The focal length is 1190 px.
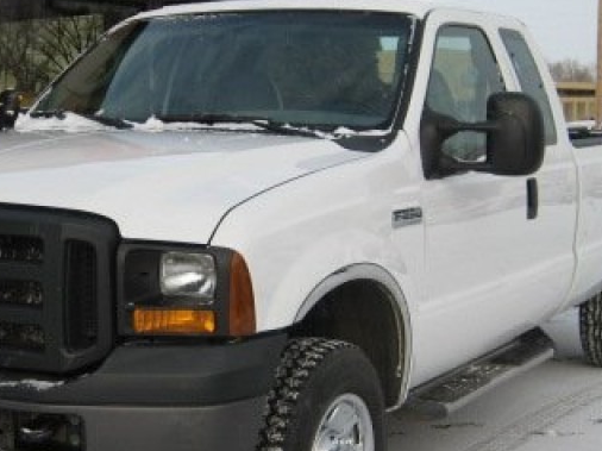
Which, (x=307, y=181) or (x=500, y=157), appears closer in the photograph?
(x=307, y=181)

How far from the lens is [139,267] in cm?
346

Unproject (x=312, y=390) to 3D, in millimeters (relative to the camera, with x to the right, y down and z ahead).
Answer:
(36, 524, 3769)

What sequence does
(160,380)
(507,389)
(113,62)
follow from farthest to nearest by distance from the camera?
(507,389) > (113,62) > (160,380)

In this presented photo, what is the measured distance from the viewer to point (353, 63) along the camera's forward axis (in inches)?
192

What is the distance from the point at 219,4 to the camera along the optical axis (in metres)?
5.43

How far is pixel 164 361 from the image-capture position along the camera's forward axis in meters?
3.39

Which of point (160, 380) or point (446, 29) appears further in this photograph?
point (446, 29)

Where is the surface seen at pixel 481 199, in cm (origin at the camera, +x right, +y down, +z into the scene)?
(75, -11, 509)

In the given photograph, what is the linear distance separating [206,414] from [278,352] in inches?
14.1

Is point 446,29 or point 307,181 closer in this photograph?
point 307,181

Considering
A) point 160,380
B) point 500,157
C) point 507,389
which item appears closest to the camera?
point 160,380

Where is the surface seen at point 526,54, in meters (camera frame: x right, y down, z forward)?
(1.14, -0.87, 6.21)

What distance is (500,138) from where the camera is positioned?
4533 mm

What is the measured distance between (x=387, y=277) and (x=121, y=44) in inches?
78.4

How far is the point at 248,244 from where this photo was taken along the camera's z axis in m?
3.48

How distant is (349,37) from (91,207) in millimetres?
1850

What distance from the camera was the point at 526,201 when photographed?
5.56m

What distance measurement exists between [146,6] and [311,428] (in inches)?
331

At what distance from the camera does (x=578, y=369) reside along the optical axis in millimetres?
7603

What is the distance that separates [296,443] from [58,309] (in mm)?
870

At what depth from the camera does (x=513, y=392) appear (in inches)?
274

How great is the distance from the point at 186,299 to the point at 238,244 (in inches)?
8.7
